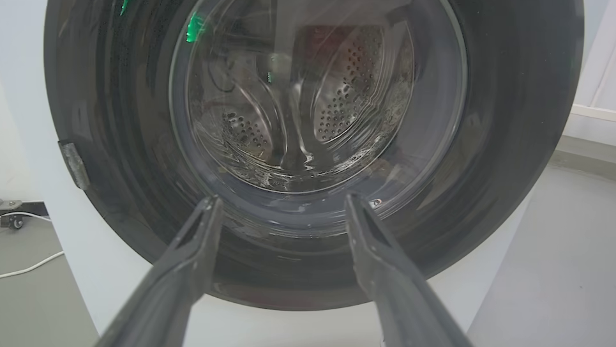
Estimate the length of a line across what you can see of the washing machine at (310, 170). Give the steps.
Real span ~ 54.3 cm
Edges: (33, 170), (540, 170)
Span in pixels = 540 - 33 = 507 px
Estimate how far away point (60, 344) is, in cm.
61.7
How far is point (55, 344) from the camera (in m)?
0.62
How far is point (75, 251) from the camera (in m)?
0.38
